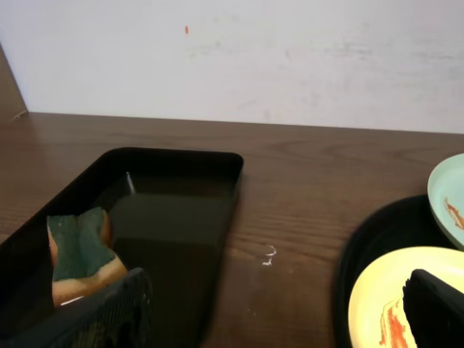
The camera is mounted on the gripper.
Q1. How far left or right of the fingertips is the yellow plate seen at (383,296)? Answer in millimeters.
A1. From here, 92 mm to the right.

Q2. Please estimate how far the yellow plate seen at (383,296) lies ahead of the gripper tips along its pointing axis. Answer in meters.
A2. 0.129 m forward.

